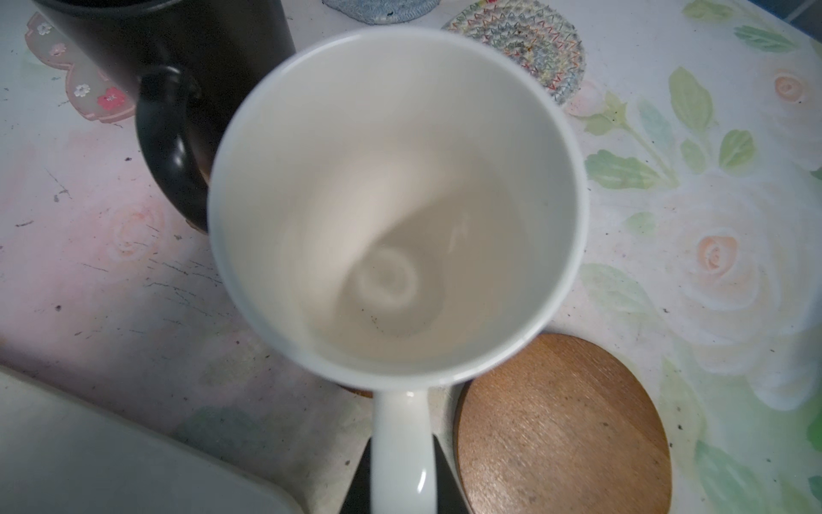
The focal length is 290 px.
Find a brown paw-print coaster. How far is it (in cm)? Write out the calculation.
Pixel: (561, 443)
Endpoints: (454, 424), (661, 424)
Apparent span = 661 - 454 = 207 px
Physical span: about 10.9 cm
Depth = focal length * physical span / apparent span = 290 * 10.9 / 207 = 15.3 cm
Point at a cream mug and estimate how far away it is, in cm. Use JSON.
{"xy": [460, 143], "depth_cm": 8.0}
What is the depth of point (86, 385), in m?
0.154
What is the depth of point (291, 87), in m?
0.064
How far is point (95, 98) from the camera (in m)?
0.191
